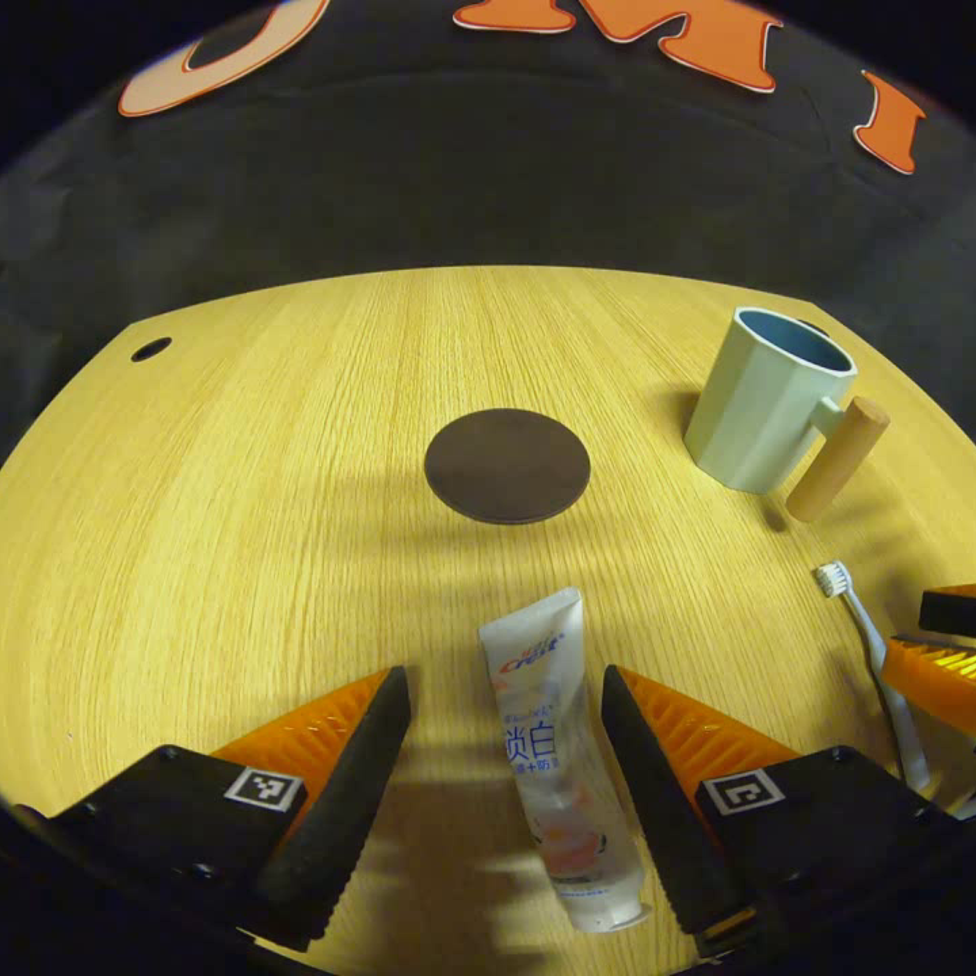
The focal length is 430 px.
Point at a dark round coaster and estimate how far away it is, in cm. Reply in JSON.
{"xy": [507, 465], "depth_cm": 21.9}
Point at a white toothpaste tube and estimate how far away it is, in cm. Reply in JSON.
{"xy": [551, 759], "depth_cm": 11.4}
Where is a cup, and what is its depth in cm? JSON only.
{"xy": [769, 400], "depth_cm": 17.4}
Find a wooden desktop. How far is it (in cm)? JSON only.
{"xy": [209, 515], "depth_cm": 18.9}
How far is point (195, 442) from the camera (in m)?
0.225
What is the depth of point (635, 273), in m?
0.449
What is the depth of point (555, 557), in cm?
18.6
